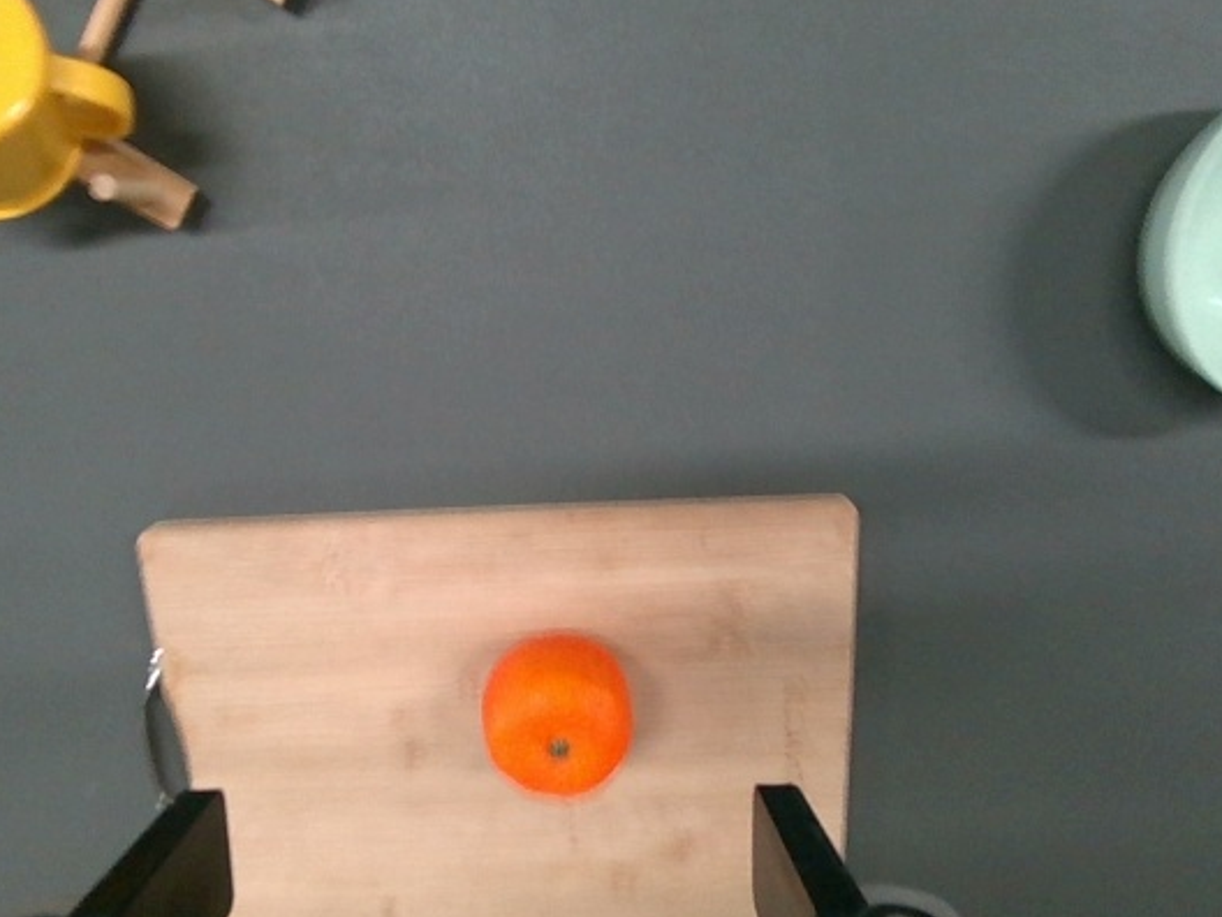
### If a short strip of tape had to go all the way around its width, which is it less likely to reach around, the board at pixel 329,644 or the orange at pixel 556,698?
the board

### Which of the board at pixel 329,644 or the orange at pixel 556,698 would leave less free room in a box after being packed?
the board

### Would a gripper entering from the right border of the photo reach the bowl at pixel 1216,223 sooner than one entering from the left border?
yes

